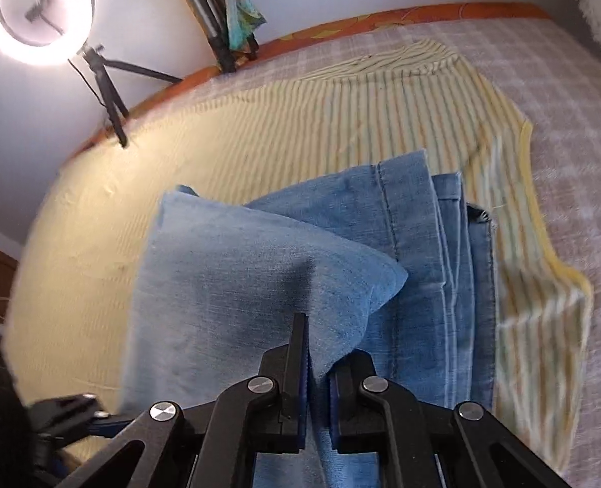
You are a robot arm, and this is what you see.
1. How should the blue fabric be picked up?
Pinch a fold and lift gently.
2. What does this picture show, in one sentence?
A robot gripper grasps folded blue fabric on a cloth-covered surface, with black stands and a glowing light in the background.
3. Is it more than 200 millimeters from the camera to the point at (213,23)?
yes
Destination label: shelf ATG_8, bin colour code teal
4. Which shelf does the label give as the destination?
ATG_8
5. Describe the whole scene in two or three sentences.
A black two-fingered gripper is pinching a piece of blue denim-like fabric that lies folded on a striped yellowish cloth. Behind it are black stands, one with a bright ring-shaped light. A plaid cloth shows along the right side.
